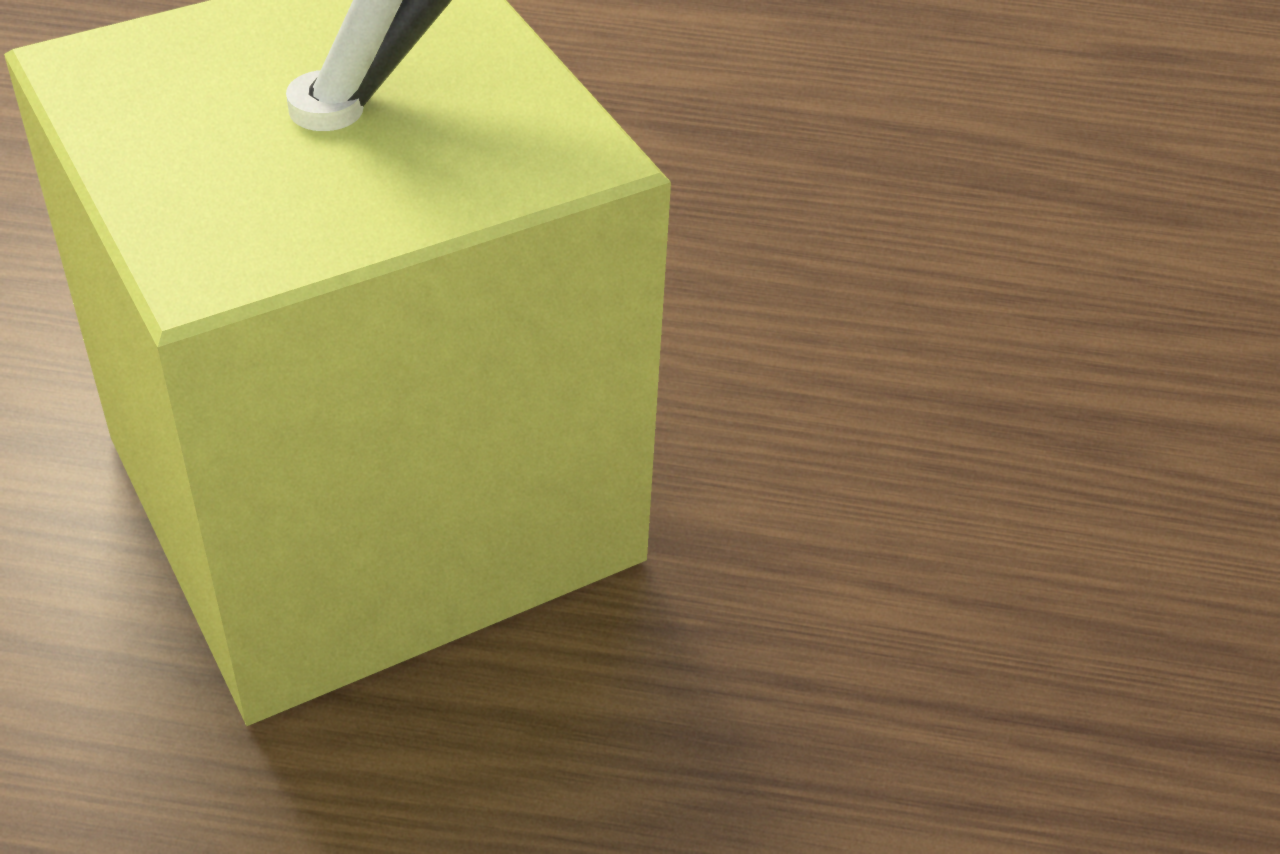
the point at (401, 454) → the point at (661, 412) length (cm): 14
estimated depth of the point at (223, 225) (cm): 36
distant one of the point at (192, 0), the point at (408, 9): point at (192, 0)
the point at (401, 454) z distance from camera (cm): 40
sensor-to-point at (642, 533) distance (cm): 47
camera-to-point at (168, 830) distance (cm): 42
